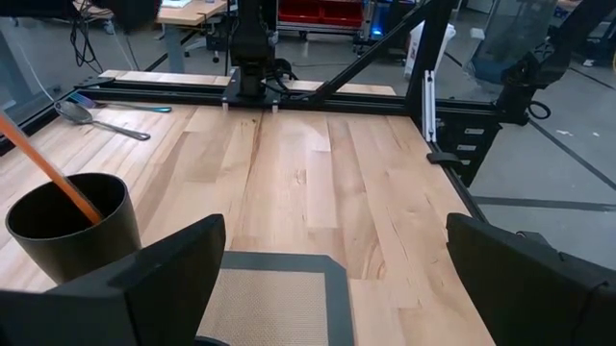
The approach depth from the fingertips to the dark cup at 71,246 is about 0.09 m.
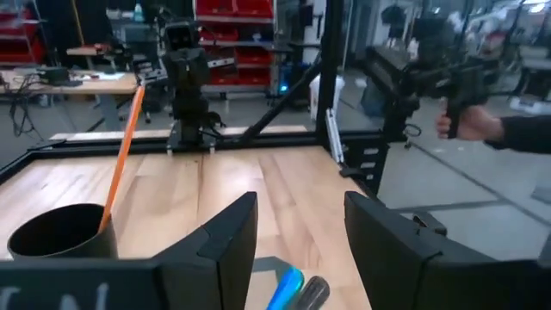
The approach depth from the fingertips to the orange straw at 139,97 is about 0.16 m.
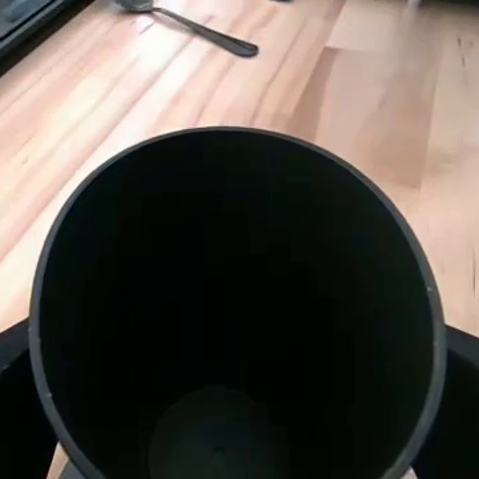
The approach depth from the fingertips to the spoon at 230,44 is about 0.33 m.
